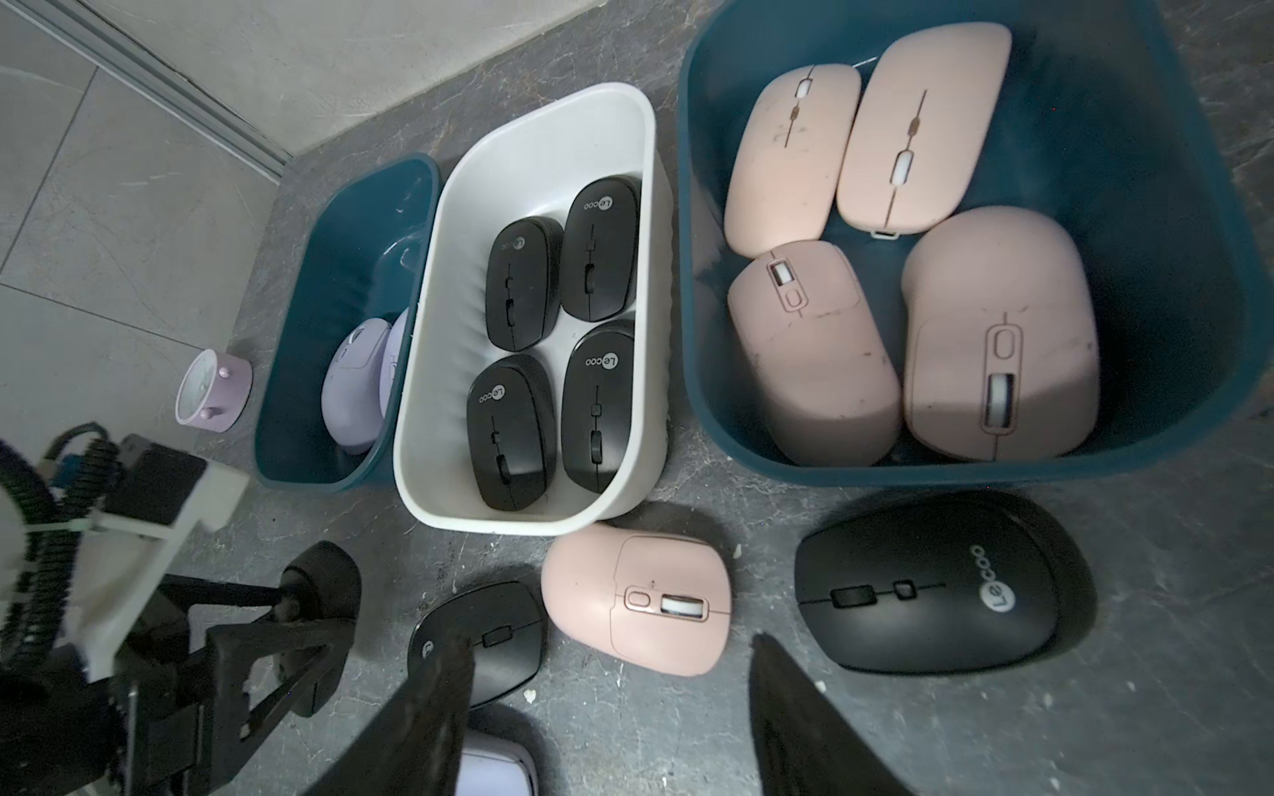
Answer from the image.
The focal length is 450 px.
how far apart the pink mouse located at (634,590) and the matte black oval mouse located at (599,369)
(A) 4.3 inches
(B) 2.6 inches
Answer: (A) 4.3 inches
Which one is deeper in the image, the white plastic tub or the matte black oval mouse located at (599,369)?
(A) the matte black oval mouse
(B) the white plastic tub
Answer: (B) the white plastic tub
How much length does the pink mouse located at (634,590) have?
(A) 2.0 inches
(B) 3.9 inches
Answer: (B) 3.9 inches
